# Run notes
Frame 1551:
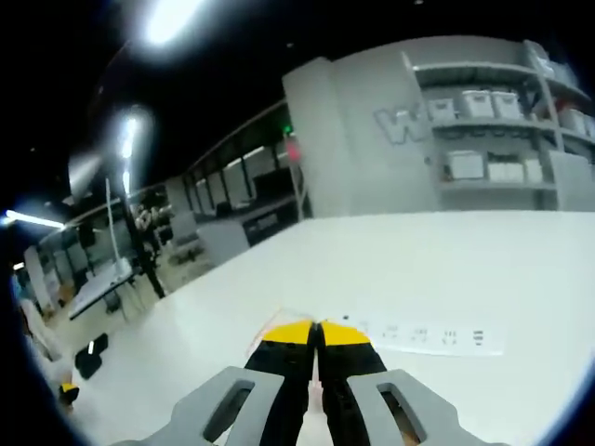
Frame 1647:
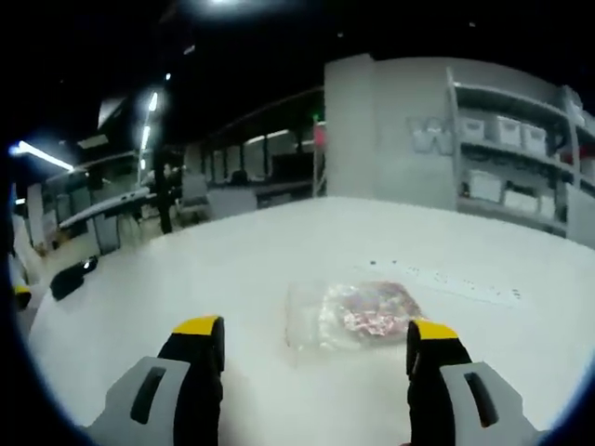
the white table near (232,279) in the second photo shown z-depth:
0.25 m
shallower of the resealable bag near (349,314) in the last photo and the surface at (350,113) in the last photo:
the resealable bag near (349,314) in the last photo
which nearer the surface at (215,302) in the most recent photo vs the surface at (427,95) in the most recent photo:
the surface at (215,302) in the most recent photo
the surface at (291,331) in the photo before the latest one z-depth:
0.09 m
